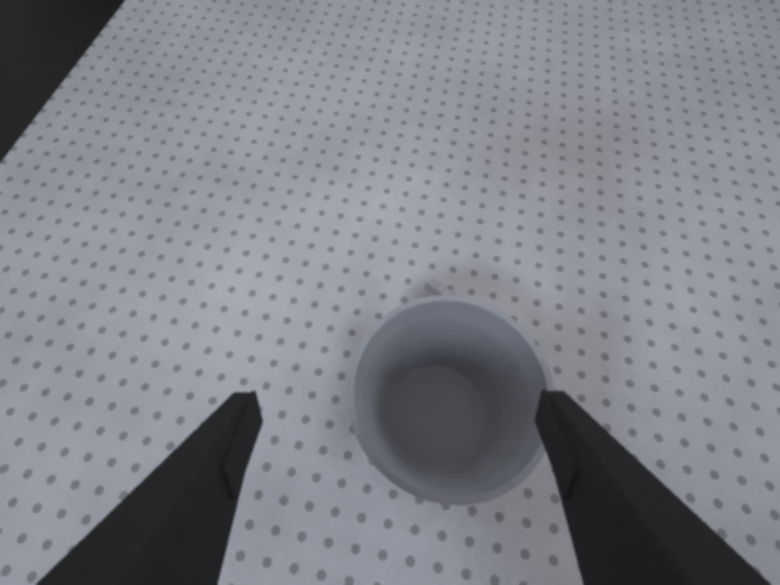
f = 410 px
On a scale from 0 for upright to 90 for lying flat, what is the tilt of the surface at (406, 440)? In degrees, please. 90
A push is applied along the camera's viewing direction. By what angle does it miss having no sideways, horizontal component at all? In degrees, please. 25
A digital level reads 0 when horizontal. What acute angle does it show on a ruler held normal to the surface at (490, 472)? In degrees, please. 12
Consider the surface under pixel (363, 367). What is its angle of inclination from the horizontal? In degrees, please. 79
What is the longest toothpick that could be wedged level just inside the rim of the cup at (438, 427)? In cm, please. 6
